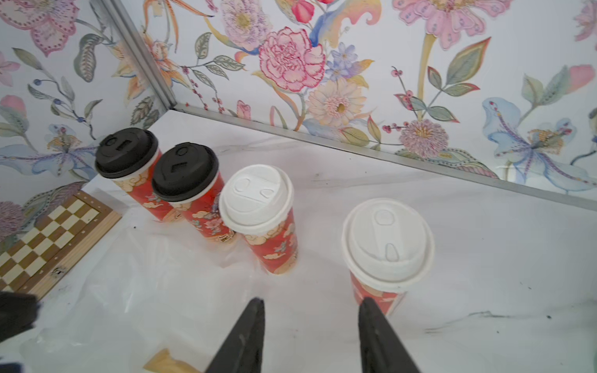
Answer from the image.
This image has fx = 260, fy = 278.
Please tell me whether the white-lidded red cup at 388,244 or pixel 263,230 is farther from the camera.

pixel 263,230

how far away is pixel 389,27 from the camera in this shot

404mm

Tell me how far it is between pixel 440,190 and the white-lidded red cup at 388,244.

295mm

Which sits further from the lens, pixel 440,190 or pixel 355,115?

pixel 355,115

From the camera, how far is pixel 76,350?

416mm

What's the camera depth reading for pixel 282,345?

374mm

